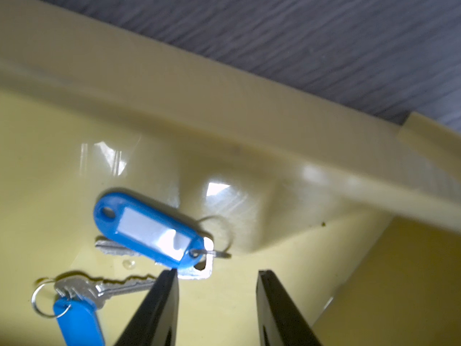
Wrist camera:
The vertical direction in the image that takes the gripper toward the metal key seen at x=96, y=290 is down.
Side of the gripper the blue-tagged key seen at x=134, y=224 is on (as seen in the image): left
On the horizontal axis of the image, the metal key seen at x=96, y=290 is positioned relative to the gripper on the left.
